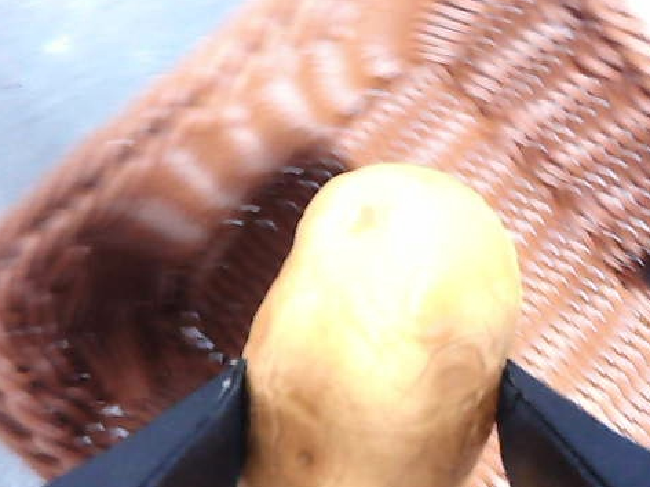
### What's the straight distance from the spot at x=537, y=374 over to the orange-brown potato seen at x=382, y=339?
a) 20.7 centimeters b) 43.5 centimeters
a) 20.7 centimeters

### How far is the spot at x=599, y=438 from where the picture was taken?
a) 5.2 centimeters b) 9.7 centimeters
b) 9.7 centimeters

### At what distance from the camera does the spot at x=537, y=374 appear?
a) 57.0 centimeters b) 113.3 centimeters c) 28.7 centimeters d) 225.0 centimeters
c) 28.7 centimeters

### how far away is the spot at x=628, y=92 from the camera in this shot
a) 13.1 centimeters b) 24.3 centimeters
b) 24.3 centimeters

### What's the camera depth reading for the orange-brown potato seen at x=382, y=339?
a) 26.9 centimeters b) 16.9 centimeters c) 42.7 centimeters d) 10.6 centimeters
d) 10.6 centimeters

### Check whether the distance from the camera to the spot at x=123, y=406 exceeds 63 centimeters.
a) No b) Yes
a) No

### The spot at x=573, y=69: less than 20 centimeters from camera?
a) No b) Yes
a) No

